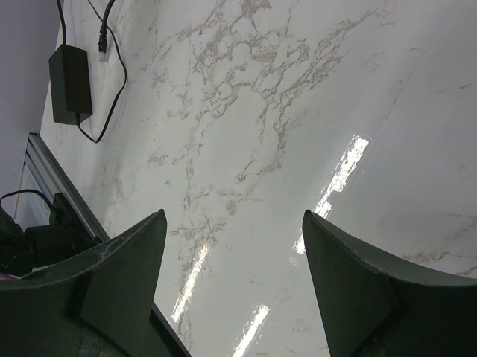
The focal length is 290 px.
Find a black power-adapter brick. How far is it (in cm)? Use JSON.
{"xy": [68, 61], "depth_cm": 42.9}
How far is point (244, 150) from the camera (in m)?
0.259
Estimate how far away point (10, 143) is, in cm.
62.4
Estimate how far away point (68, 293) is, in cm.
6.3
